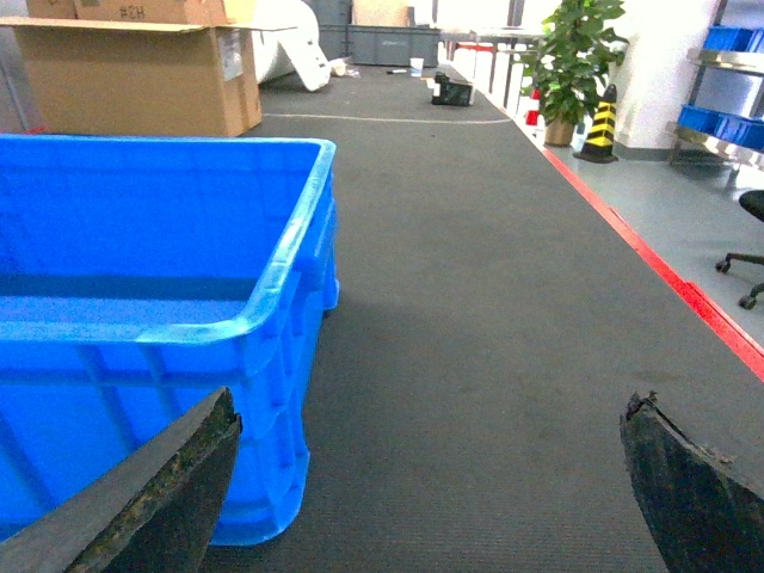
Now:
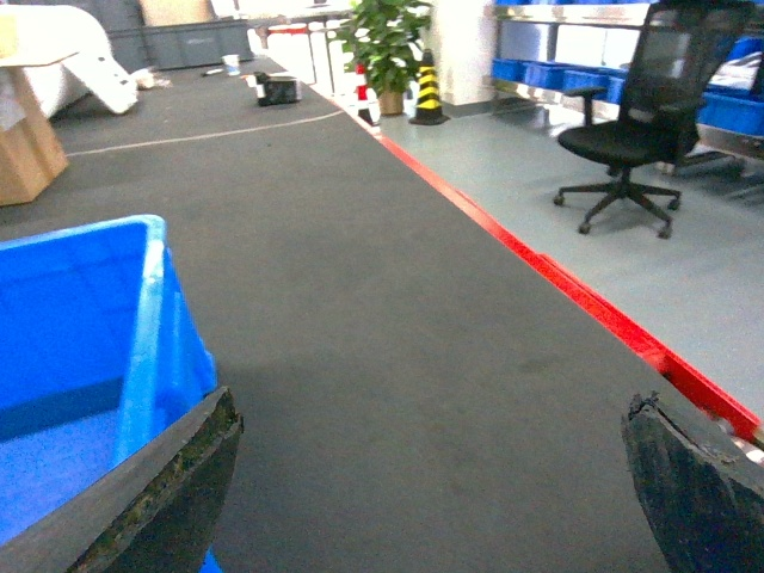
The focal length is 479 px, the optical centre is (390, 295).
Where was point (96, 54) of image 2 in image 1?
[307, 37]
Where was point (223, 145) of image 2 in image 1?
[392, 129]
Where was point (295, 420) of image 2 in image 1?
[397, 354]
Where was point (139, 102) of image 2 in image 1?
[329, 84]
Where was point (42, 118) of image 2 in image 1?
[253, 78]
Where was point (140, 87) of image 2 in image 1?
[333, 74]
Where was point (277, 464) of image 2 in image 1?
[372, 383]
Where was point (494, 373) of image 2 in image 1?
[604, 370]
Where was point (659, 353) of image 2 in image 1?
out of view
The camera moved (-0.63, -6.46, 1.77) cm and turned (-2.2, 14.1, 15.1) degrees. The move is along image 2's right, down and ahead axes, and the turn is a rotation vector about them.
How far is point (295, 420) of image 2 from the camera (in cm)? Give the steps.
Same point in image 1: (397, 354)
Lens distortion: small
Without the rotation = (397, 354) rotated by (2.2, -14.1, -15.1) degrees = (292, 348)
Parallax in y = 348 − 420 = -72 px
Pixels from centre = 348 − 295 = 53 px
Depth = (focal length × move down − pixels from centre × move ahead) / parallax = (479 × (-6.46) − 53 × 1.77) / (-72) = (-3094.34 − 93.81) / (-72) = -3188.15 / (-72) = 44.3 cm
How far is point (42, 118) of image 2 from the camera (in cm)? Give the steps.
Same point in image 1: (253, 78)
Lens distortion: small
Without the rotation = (253, 78) rotated by (2.2, -14.1, -15.1) degrees = (44, 93)
Parallax in y = 93 − 118 = -25 px
Pixels from centre = 93 − 295 = -202 px
Depth = (focal length × move down − pixels from centre × move ahead) / parallax = (479 × (-6.46) − (-202) × 1.77) / (-25) = (-3094.34 − (-357.54)) / (-25) = -2736.8 / (-25) = 109.5 cm
